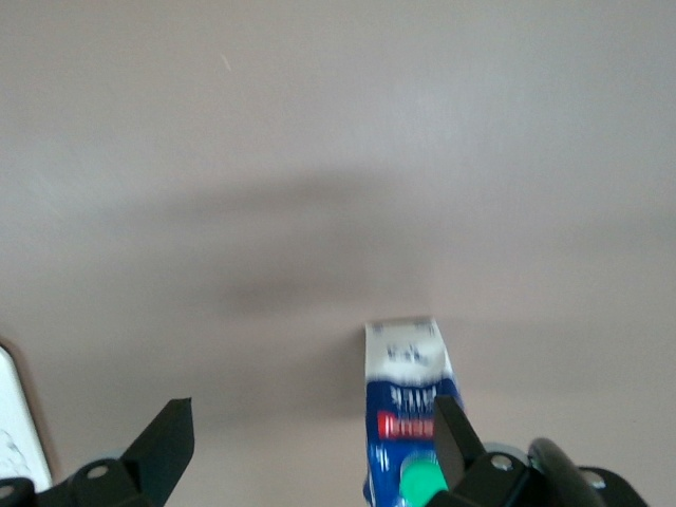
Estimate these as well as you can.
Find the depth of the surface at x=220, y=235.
Roughly 426 mm.

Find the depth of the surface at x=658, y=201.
Roughly 396 mm.

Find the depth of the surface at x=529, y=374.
Roughly 443 mm.

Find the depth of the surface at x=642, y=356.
Roughly 432 mm.

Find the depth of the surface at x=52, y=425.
Roughly 488 mm.

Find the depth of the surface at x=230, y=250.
Roughly 429 mm.

